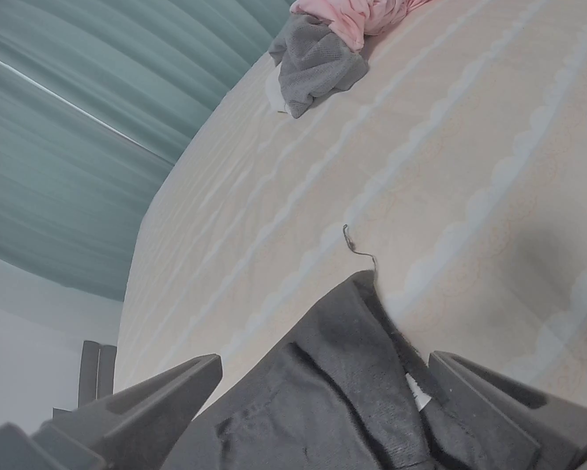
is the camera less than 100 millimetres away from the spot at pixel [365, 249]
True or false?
False.
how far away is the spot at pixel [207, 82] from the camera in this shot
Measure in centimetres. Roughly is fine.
115 centimetres.
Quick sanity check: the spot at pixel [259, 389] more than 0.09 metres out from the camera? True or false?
True.
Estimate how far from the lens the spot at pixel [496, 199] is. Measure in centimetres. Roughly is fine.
10 centimetres.
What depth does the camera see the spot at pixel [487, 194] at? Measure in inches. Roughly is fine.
4 inches.
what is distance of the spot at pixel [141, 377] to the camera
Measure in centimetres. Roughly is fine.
40 centimetres.
